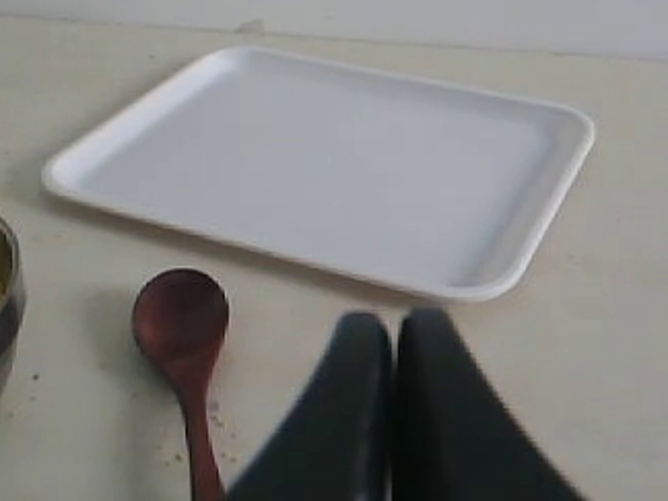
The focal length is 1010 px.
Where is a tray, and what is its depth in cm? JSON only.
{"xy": [407, 184], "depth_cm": 53.4}
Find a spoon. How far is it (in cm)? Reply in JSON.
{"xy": [182, 310], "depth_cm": 43.0}
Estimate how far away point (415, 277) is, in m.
0.463
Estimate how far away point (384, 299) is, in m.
0.451
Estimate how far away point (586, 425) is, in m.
0.386
